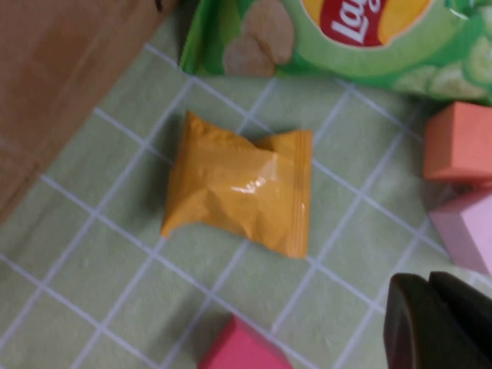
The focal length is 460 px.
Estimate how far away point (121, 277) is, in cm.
27.1
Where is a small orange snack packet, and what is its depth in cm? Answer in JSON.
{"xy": [240, 184], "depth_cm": 24.5}
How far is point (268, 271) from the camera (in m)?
0.277
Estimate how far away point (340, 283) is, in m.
0.278
